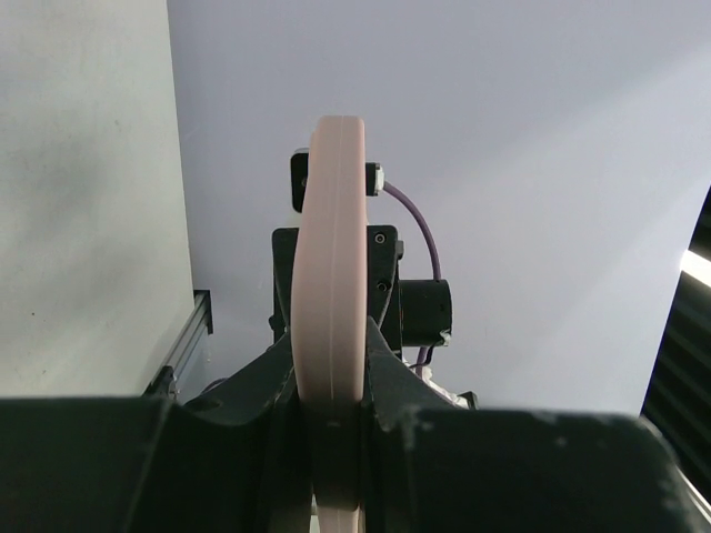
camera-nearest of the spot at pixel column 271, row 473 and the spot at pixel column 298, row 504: The spot at pixel column 271, row 473
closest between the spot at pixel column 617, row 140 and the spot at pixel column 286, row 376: The spot at pixel column 286, row 376
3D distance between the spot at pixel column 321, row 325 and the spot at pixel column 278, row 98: 662 mm
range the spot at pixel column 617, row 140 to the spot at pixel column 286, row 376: 832 mm
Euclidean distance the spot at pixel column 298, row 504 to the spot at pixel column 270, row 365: 29 mm
